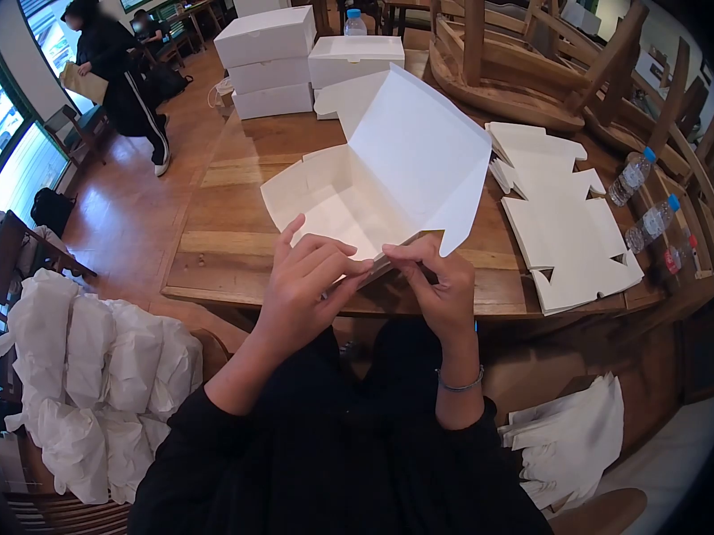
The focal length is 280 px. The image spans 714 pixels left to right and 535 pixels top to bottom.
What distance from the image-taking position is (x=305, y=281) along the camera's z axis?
0.760ft

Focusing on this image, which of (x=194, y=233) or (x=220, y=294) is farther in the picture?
(x=194, y=233)

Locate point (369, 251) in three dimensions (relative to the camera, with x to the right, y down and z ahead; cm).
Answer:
(1.7, -2.1, 35.9)

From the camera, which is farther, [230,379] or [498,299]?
[498,299]

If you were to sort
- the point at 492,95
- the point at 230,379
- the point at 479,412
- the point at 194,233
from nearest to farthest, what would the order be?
the point at 230,379 → the point at 479,412 → the point at 194,233 → the point at 492,95

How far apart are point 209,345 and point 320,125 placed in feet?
1.857

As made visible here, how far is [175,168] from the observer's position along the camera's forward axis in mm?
1427

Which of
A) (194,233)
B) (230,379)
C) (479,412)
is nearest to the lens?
(230,379)

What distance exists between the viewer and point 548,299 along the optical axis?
306 mm

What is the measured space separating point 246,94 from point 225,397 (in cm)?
52.8

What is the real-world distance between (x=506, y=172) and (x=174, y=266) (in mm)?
550

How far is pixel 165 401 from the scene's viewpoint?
390mm

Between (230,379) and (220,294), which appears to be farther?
(220,294)

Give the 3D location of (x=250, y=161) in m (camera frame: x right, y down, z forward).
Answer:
(-0.186, -0.189, 0.435)

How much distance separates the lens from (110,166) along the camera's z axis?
1.597m

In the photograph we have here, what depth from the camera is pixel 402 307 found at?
1.093ft

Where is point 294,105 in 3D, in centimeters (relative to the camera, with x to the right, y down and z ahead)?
(-12.0, -32.4, 47.0)

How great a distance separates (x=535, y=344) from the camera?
541 millimetres

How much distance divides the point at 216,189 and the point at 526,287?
515 mm

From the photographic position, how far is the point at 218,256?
0.364 meters

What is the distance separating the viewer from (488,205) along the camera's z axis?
39.1cm

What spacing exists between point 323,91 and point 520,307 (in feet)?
1.273

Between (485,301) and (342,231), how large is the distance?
8.52 inches
